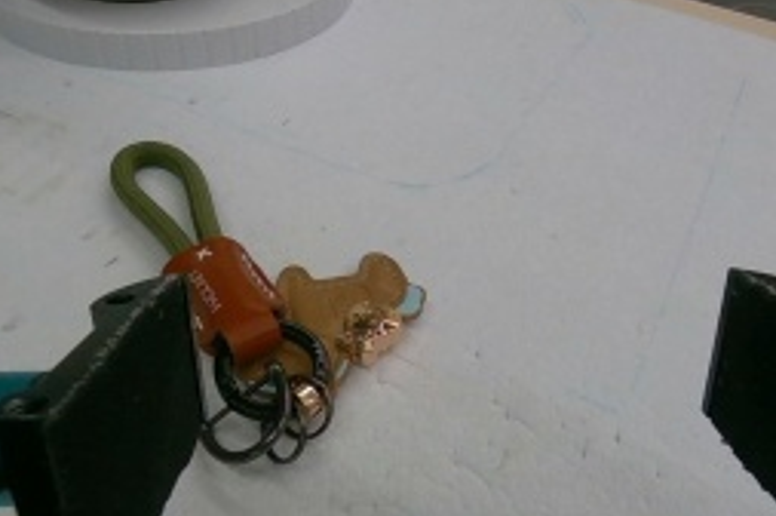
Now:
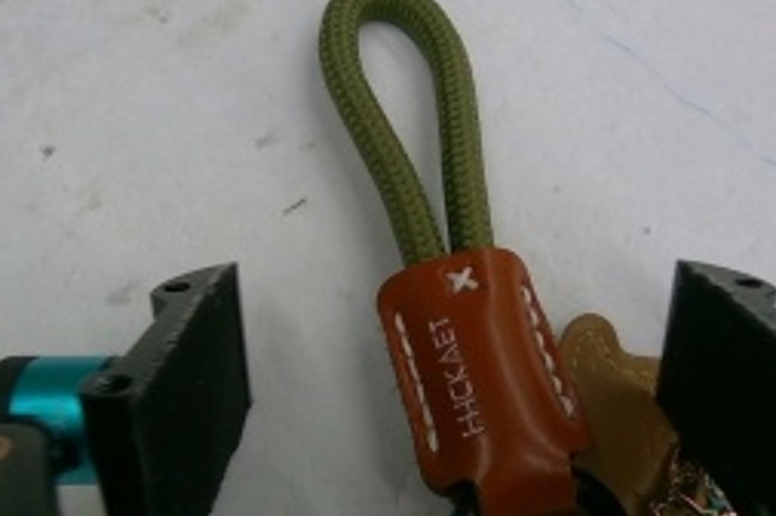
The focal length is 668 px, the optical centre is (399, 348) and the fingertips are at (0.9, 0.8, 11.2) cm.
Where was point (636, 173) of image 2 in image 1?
[313, 204]
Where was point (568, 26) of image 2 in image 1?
[262, 147]
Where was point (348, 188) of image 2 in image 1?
[141, 247]
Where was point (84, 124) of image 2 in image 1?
out of view
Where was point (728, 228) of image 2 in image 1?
[372, 218]
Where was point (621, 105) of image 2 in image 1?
[299, 176]
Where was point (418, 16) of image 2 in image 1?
[168, 157]
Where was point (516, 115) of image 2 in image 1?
[238, 193]
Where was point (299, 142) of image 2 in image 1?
[107, 232]
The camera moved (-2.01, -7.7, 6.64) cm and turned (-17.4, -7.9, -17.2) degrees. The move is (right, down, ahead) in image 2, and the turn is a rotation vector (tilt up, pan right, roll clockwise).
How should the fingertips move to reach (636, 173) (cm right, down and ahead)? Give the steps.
Match in image 1: (313, 204)
Lens distortion: small
Without the rotation = (313, 204) rotated by (17.4, 7.9, 17.2) degrees = (485, -35)
Shift in y = -35 - 173 = -208 px
Pixels from centre = -35 - 348 = -383 px
Depth = (focal length * move down - pixels from centre * move ahead) / shift = (668 * (-7.7) - (-383) * 6.64) / (-208) = (-5143.6 - (-2543.12)) / (-208) = -2600.48 / (-208) = 12.5 cm
Right of the camera = (x - centre x) * depth / focal length = (636 - 399) * 12.5 / 668 = 4.4 cm
Down from the camera = (y - centre y) * depth / focal length = (173 - 348) * 12.5 / 668 = -3.3 cm
From the fingertips = (right, down, depth) - fingertips = (4.4, -3.3, 12.5) - (0.9, 0.8, 11.2) = (3.5, -4.1, 1.3) cm
Would closing now pinch that exact spot? no
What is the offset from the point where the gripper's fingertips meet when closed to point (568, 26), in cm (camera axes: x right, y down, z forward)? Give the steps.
Match in image 1: (262, 147)
Lens distortion: small
Without the rotation = (262, 147) rotated by (17.4, 7.9, 17.2) degrees = (449, -122)
Shift in y = -122 - 26 = -148 px
Pixels from centre = -122 - 348 = -470 px
Depth = (focal length * move down - pixels from centre * move ahead) / shift = (668 * (-7.7) - (-470) * 6.64) / (-148) = (-5143.6 - (-3120.8)) / (-148) = -2022.8 / (-148) = 13.7 cm
Right of the camera = (x - centre x) * depth / focal length = (568 - 399) * 13.7 / 668 = 3.5 cm
Down from the camera = (y - centre y) * depth / focal length = (26 - 348) * 13.7 / 668 = -6.6 cm
From the fingertips = (right, down, depth) - fingertips = (3.5, -6.6, 13.7) - (0.9, 0.8, 11.2) = (2.6, -7.4, 2.5) cm
Would closing now pinch that exact spot? no
